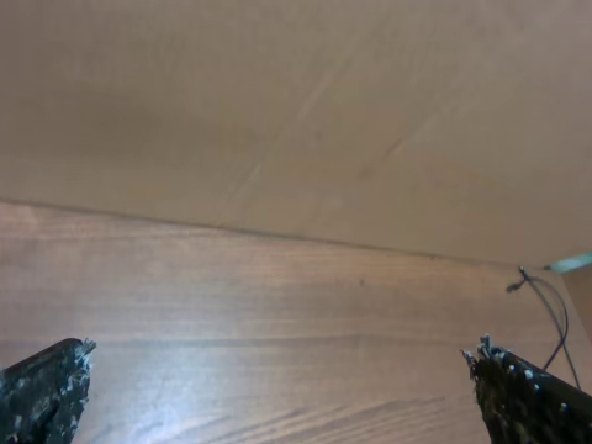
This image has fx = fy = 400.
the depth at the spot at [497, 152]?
Around 51.4 cm.
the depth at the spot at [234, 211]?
Around 56.9 cm.
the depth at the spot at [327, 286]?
Around 64.8 cm.
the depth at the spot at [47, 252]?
Around 47.7 cm.
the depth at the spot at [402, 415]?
Around 60.4 cm.
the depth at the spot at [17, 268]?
Around 45.4 cm.
